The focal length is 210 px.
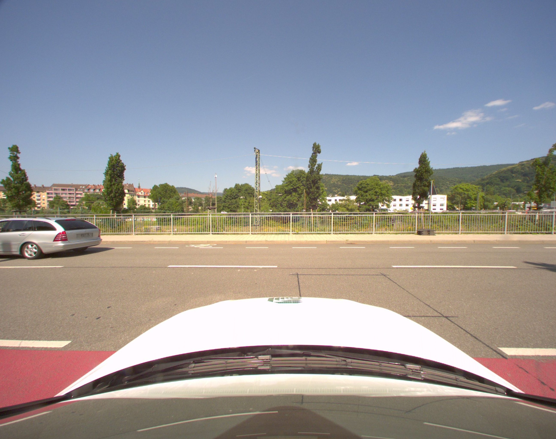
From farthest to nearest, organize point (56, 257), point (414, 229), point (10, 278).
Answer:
point (414, 229), point (56, 257), point (10, 278)

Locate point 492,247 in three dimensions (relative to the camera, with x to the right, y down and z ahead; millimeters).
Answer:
(8136, 1106, 8048)

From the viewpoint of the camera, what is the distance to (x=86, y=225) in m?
7.20

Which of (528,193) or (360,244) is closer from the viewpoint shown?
(360,244)

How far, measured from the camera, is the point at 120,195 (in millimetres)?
14803

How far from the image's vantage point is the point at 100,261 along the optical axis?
6176mm

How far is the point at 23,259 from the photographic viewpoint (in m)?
6.55

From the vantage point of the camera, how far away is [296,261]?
5.86 metres

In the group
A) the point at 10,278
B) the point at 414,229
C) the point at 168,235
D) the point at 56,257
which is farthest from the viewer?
the point at 414,229

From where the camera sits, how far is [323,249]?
7876 millimetres

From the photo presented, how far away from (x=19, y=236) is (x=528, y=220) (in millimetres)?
25846

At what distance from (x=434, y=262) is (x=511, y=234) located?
9.33 m

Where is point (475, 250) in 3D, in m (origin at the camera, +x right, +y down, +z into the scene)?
(6.91, 1.13, 7.43)

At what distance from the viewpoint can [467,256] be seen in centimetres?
639

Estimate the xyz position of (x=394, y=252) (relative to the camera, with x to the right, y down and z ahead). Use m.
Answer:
(3.84, 1.14, 7.11)

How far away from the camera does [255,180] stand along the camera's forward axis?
27222 mm

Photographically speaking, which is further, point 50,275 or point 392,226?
point 392,226

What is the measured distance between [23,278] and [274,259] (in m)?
5.74

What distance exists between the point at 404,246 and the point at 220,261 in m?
7.21

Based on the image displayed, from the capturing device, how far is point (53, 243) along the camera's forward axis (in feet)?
22.5

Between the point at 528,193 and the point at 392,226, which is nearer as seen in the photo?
the point at 392,226

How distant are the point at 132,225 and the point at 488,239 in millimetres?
19887

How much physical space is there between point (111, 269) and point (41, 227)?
14.3 feet
